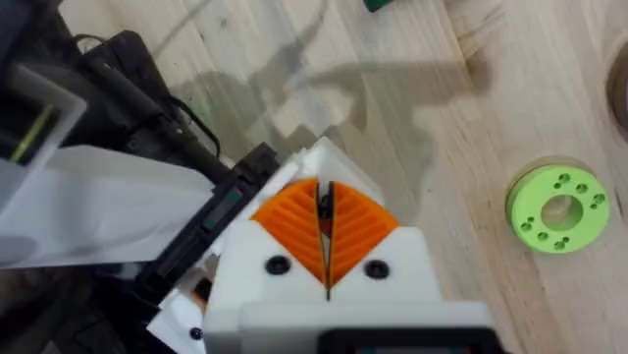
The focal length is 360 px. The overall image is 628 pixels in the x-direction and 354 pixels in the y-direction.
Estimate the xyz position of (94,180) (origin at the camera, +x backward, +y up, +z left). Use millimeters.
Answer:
(-140, -4, 87)

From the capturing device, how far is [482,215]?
0.375 meters

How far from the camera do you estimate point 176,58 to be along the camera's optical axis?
37.5 centimetres

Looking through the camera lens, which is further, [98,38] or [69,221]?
[98,38]

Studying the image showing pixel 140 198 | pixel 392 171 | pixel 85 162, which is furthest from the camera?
pixel 392 171

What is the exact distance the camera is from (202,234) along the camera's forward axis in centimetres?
19.9

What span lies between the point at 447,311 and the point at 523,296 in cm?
35.8

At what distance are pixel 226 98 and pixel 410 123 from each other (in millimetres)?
193

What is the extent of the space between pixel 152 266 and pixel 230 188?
69 mm

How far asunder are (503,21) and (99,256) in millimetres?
363

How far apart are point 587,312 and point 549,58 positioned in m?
0.272

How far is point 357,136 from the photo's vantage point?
37.1 centimetres

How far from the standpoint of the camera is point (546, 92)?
339 millimetres

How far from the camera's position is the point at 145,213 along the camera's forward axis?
0.171 m

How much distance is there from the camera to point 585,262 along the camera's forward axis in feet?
1.225

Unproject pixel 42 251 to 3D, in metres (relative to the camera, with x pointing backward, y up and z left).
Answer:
(-0.144, -0.032, 0.111)

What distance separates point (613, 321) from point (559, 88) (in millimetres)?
258

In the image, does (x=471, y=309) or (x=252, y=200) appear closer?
(x=471, y=309)

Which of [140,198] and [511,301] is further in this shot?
[511,301]

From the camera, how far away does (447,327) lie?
96mm

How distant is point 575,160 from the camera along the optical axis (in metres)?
0.350

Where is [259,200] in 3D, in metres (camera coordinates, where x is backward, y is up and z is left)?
(-0.192, -0.016, 0.031)

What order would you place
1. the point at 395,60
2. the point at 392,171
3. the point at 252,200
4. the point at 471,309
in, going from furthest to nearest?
the point at 392,171, the point at 395,60, the point at 252,200, the point at 471,309
